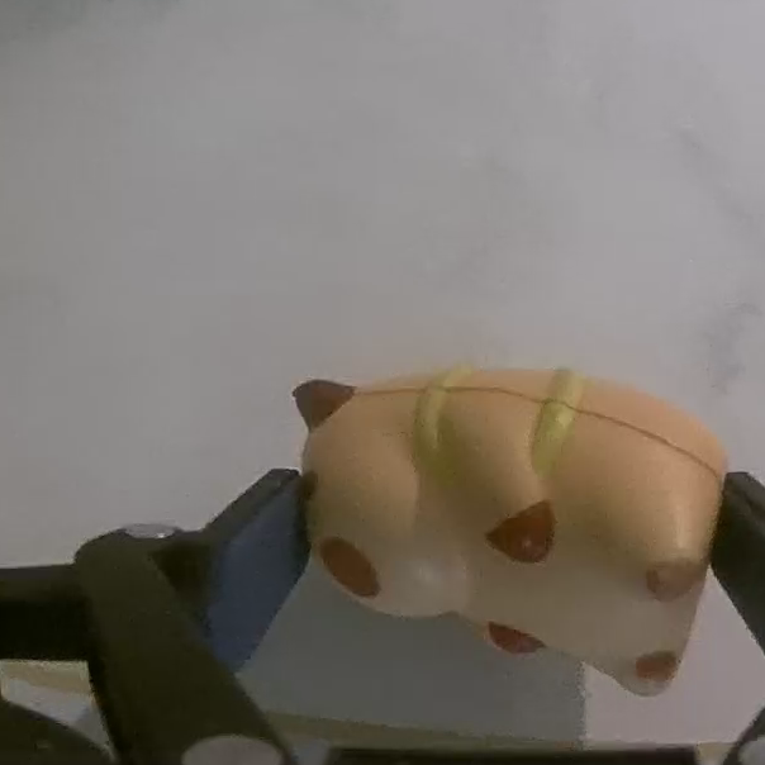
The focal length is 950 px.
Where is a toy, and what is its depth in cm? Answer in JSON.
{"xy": [551, 509], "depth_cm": 11.2}
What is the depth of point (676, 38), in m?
0.277
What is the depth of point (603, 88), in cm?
26.1
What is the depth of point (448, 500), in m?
0.116
